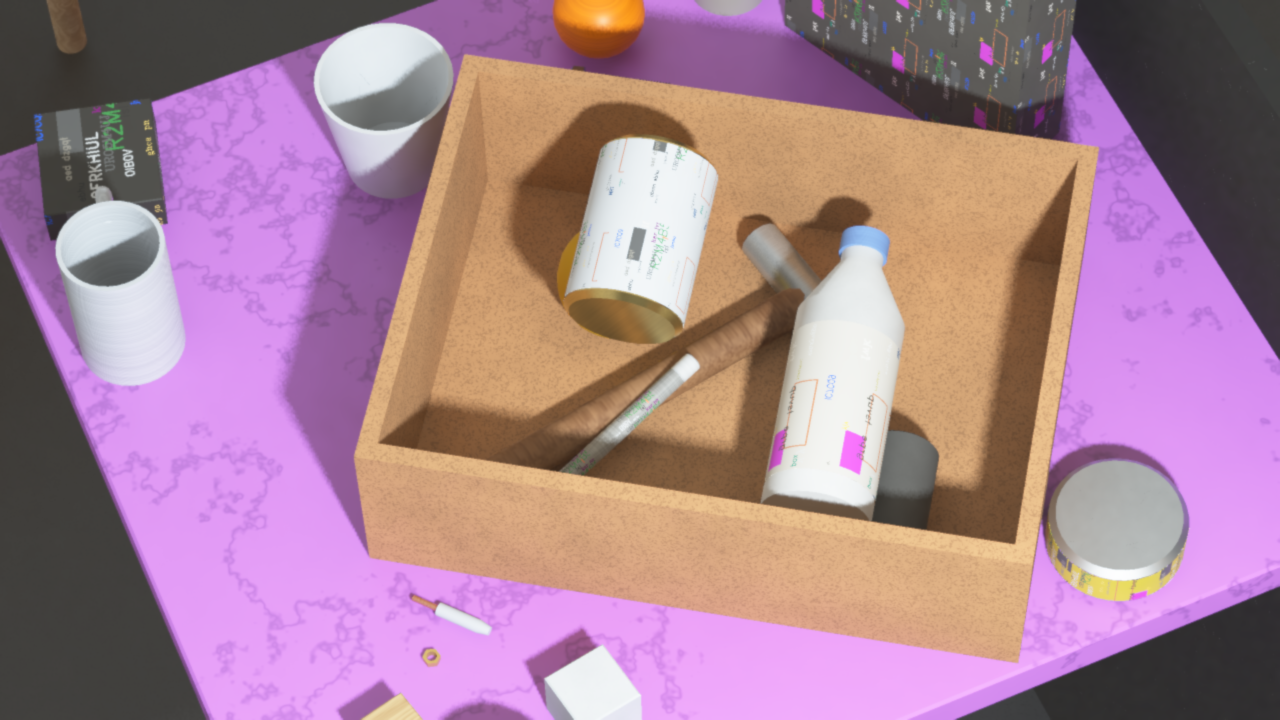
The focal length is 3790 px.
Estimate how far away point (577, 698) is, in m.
2.220
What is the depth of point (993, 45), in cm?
236.8
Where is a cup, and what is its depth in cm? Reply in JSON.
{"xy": [386, 105], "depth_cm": 248.2}
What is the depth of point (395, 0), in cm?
358.6
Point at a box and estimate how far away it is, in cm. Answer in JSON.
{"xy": [99, 159], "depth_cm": 245.1}
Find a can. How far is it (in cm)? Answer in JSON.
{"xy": [1117, 529], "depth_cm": 228.2}
